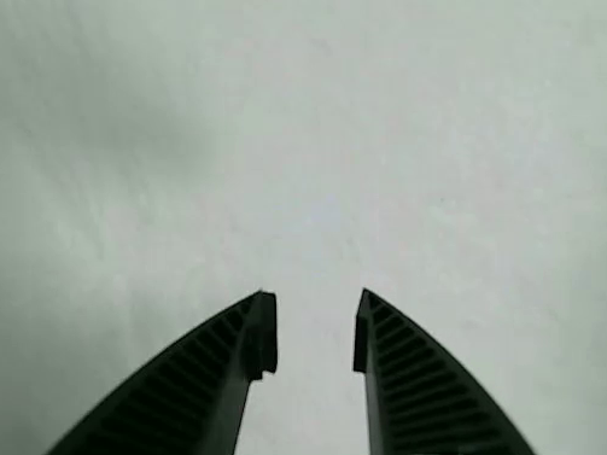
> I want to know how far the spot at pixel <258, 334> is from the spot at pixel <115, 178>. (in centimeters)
8.6 cm
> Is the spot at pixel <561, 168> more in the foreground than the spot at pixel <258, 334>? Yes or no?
no
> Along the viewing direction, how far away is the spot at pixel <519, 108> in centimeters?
17.0 cm
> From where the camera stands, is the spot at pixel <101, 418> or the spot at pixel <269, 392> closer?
the spot at pixel <101, 418>
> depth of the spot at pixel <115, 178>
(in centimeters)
17.6 cm
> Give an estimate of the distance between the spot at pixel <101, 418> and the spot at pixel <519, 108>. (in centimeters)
14.5 cm
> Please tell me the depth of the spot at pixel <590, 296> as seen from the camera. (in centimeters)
19.6 cm
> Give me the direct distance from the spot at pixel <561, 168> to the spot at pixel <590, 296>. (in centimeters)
5.1 cm
